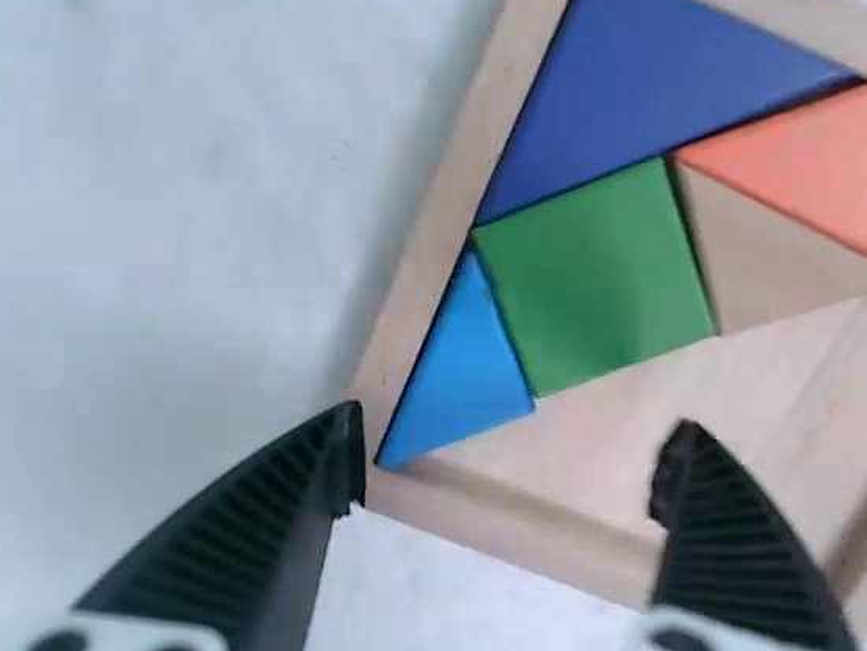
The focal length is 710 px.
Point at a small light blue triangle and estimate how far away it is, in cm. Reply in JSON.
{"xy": [463, 361], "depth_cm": 15.4}
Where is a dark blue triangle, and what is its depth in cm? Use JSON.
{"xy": [657, 80], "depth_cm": 14.0}
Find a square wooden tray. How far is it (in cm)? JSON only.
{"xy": [466, 149], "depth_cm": 14.6}
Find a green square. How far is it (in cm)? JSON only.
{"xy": [594, 275], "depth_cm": 14.6}
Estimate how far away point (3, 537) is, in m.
0.185
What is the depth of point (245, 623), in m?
0.081
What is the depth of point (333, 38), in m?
0.149
